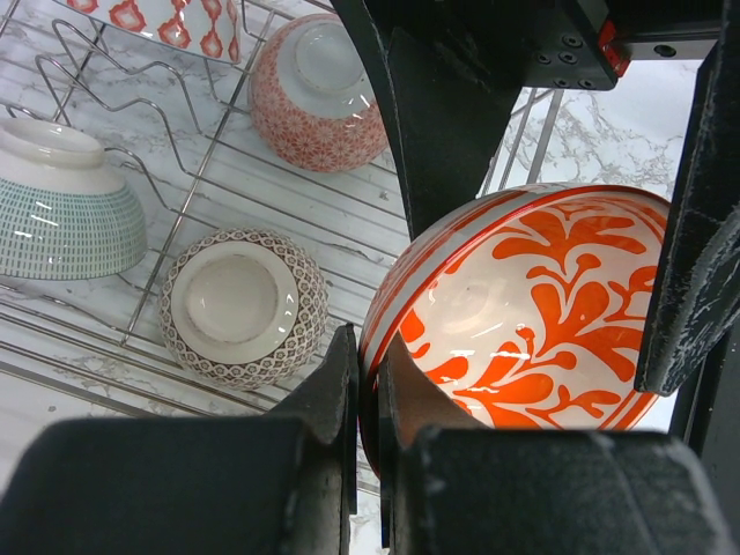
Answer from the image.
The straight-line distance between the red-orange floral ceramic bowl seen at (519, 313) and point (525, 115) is 28.5cm.
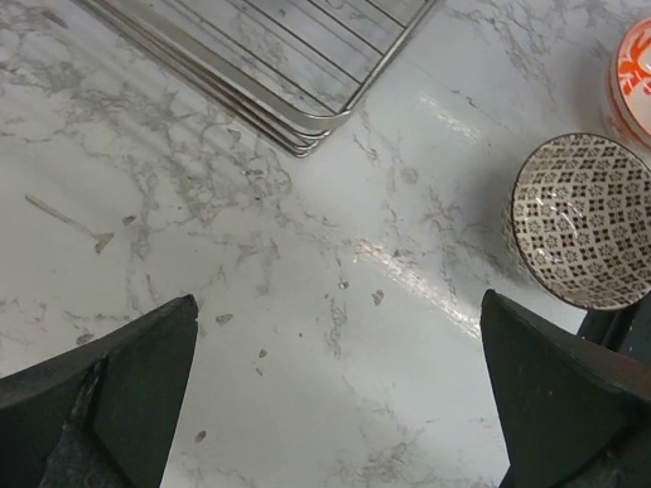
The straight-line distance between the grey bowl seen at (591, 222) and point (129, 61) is 35.1cm.
